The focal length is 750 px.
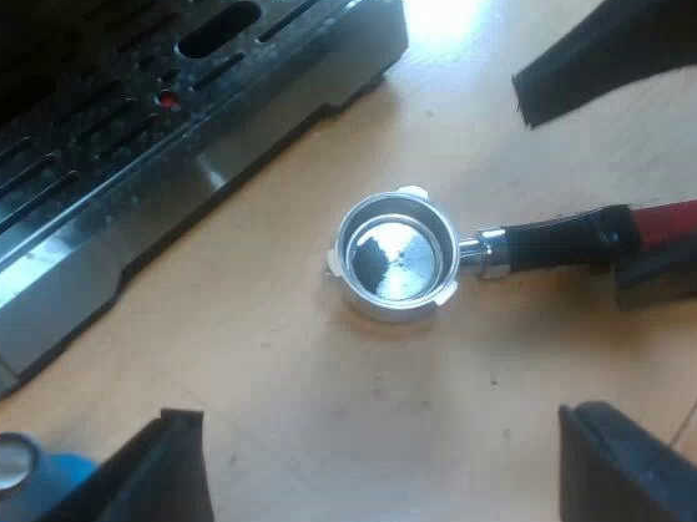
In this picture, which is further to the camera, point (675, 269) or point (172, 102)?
point (172, 102)

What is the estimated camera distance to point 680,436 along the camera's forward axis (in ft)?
1.16

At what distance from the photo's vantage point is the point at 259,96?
394 mm

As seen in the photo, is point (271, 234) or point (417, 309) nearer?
point (417, 309)

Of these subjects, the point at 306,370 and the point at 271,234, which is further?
the point at 271,234

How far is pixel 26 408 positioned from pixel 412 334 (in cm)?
18.1

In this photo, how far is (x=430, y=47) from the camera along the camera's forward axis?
50.0cm

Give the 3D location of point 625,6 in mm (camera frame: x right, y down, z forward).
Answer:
(85, -78, 237)

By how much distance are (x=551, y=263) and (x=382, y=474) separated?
0.14 meters

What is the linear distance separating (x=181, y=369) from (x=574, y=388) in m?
0.19

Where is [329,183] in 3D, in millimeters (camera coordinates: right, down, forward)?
(-11, -44, 428)

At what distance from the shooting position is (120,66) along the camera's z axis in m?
0.39

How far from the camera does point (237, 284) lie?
384 mm

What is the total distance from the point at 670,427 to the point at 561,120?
0.666ft

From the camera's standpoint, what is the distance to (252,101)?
1.286ft

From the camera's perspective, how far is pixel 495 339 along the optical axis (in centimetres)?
37.8

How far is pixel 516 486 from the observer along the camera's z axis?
334mm
